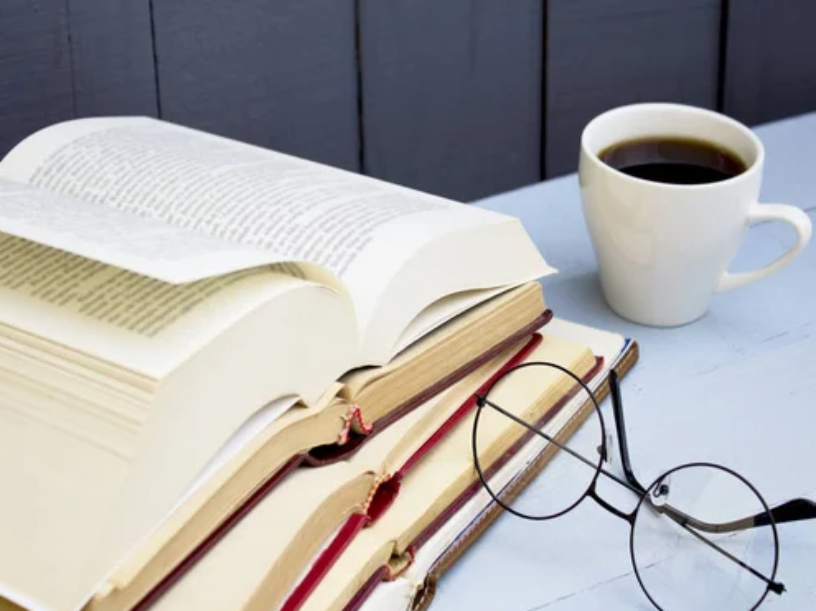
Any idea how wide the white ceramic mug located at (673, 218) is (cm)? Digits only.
8.4
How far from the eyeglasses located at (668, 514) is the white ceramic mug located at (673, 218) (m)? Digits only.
0.127
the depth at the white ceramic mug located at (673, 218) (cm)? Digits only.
77.7
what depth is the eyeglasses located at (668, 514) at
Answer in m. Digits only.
0.706
